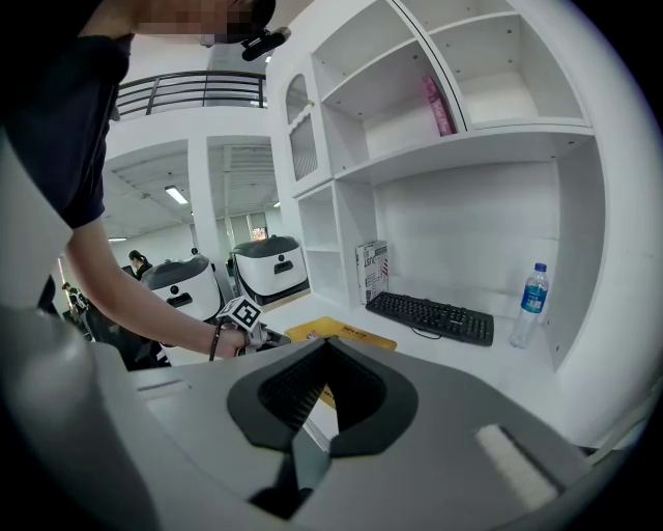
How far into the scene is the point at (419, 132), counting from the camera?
43.2 cm
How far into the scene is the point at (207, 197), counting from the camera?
130.7 cm
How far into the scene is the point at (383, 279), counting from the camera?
68.6 cm
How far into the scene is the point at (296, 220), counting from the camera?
146.6 cm
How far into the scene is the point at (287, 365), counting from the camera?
7.2 cm
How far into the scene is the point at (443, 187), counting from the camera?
47.1 cm
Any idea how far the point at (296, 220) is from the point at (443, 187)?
125.5 cm
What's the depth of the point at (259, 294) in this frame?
110.2 cm
